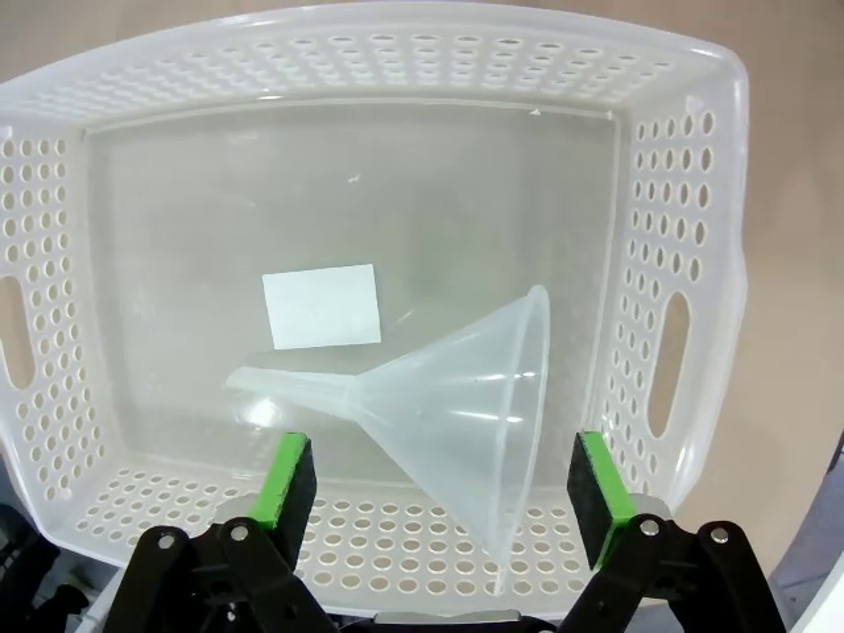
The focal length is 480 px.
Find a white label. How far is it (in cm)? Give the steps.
Position in the image: (319, 307)
Edge pixels: (318, 270), (325, 346)
Size in pixels = √((325 − 318)² + (346 − 270)²) = 76 px
Actual size ≈ 3.5 cm
Depth = focal length × actual size ÷ size in pixels = 480 × 3.5 ÷ 76 = 22.1 cm
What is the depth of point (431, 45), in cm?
12.7
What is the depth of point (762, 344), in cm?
21.0
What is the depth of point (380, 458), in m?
0.232
